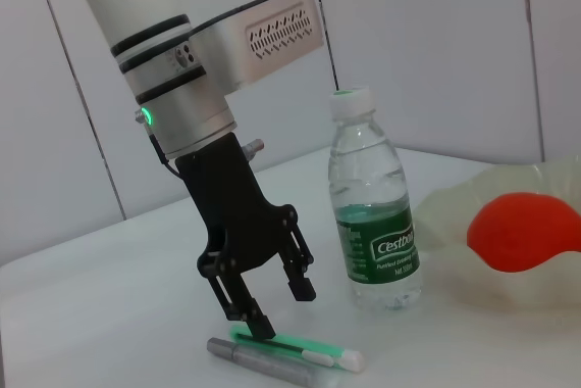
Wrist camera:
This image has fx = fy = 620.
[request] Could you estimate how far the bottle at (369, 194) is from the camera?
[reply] 46.6 cm.
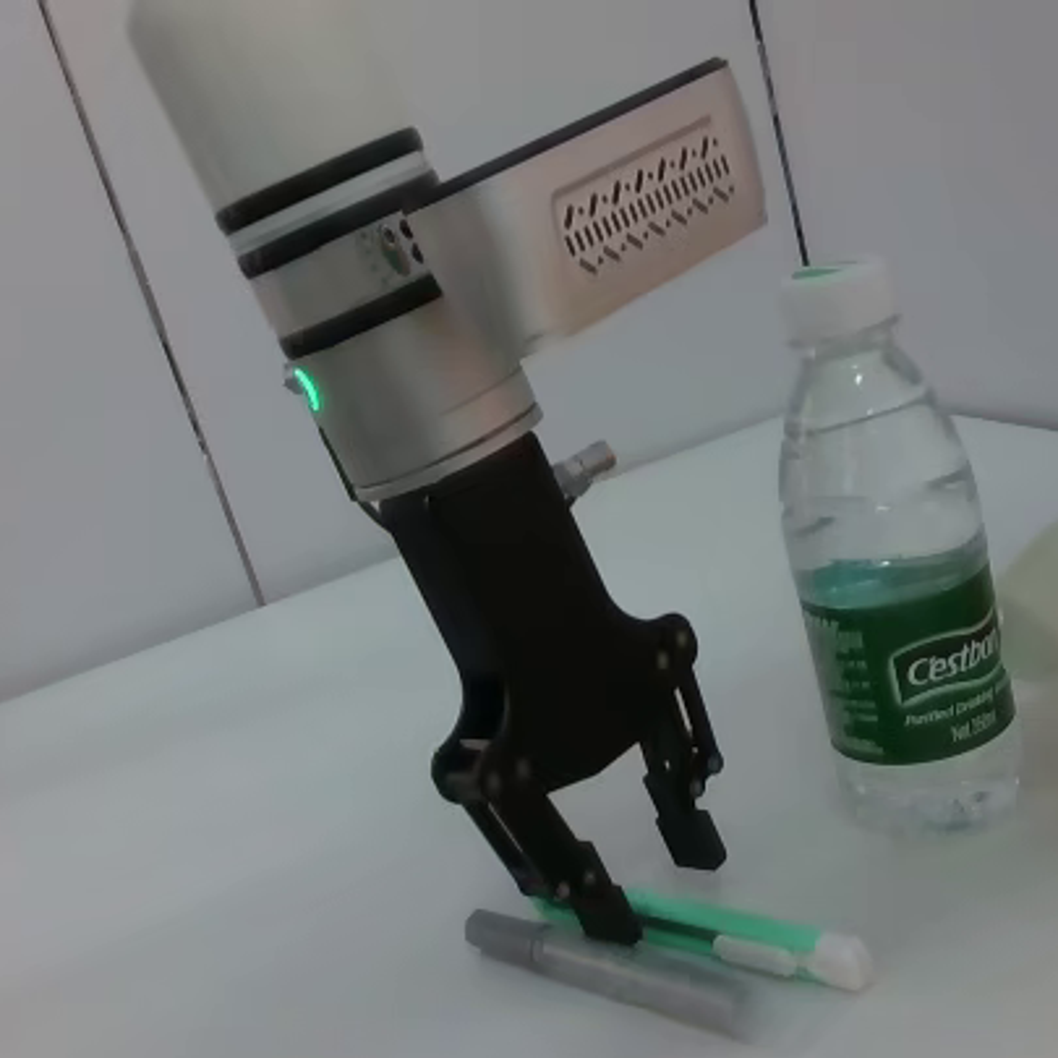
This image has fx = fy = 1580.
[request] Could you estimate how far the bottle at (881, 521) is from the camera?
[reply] 46.3 cm.
